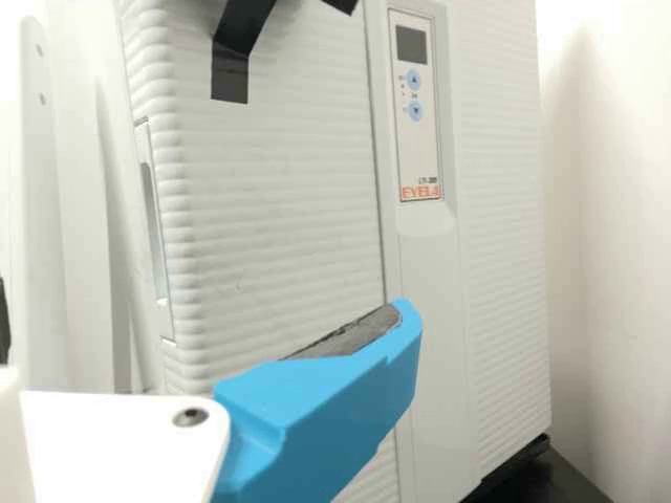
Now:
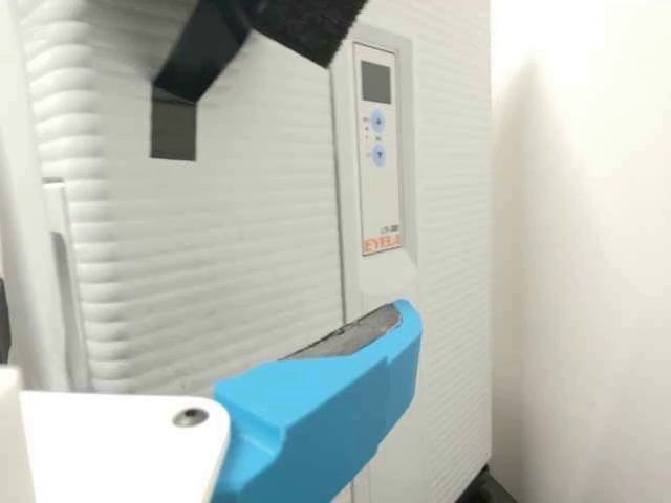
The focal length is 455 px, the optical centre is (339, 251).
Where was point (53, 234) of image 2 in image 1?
[142, 164]
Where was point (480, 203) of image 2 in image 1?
[527, 166]
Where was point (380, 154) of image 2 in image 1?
[416, 110]
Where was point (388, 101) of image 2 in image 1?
[424, 62]
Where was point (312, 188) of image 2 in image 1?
[350, 134]
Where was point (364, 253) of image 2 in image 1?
[402, 199]
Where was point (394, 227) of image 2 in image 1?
[432, 179]
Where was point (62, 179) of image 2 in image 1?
[147, 118]
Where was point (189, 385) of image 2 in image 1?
[242, 287]
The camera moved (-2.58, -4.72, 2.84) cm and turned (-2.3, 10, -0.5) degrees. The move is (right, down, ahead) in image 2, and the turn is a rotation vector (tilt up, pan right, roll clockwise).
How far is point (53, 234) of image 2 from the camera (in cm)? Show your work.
Same point in image 1: (142, 164)
Lens distortion: small
Without the rotation = (142, 164) rotated by (2.3, -10, 0.5) degrees = (37, 133)
Disparity in y = 133 - 234 = -101 px
Pixels from centre = 133 - 251 = -118 px
Depth = (focal length * move down - pixels from centre * move ahead) / disparity = (455 * (-4.72) - (-118) * 2.84) / (-101) = (-2147.6 - (-335.12)) / (-101) = -1812.48 / (-101) = 17.9 cm
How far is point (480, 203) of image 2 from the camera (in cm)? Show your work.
Same point in image 1: (527, 166)
Lens distortion: small
Without the rotation = (527, 166) rotated by (2.3, -10, 0.5) degrees = (441, 153)
Disparity in y = 153 - 203 = -50 px
Pixels from centre = 153 - 251 = -98 px
Depth = (focal length * move down - pixels from centre * move ahead) / disparity = (455 * (-4.72) - (-98) * 2.84) / (-50) = (-2147.6 - (-278.32)) / (-50) = -1869.28 / (-50) = 37.4 cm
